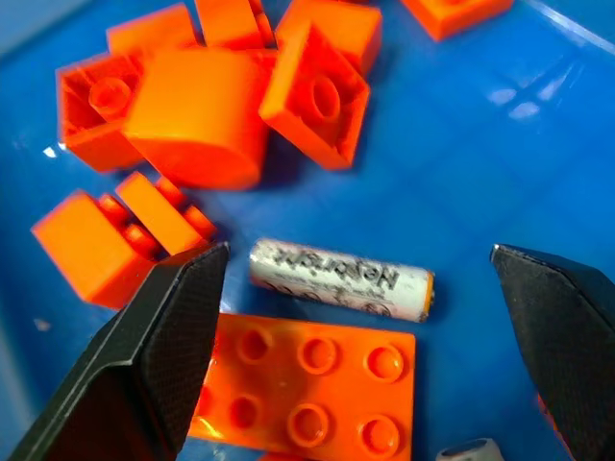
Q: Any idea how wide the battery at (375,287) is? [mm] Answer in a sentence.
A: I'd estimate 13mm.
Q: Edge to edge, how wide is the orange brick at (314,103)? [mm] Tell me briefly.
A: Roughly 33mm.
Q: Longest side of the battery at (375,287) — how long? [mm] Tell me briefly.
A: 48mm, roughly.
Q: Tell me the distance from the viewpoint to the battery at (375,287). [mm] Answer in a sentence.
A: That's 97mm.
